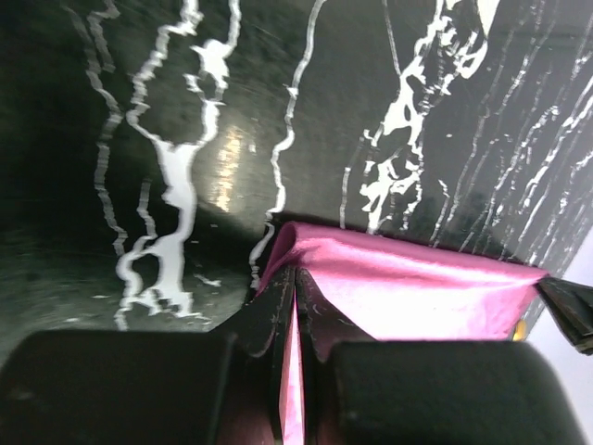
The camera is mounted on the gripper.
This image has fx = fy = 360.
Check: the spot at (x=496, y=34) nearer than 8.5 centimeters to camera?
no

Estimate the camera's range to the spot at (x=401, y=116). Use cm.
15.7 centimeters

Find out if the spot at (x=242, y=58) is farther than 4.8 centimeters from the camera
yes

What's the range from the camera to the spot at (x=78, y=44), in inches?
3.1 inches

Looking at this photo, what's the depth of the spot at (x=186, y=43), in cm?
9.1 centimeters

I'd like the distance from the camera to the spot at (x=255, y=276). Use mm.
144 millimeters

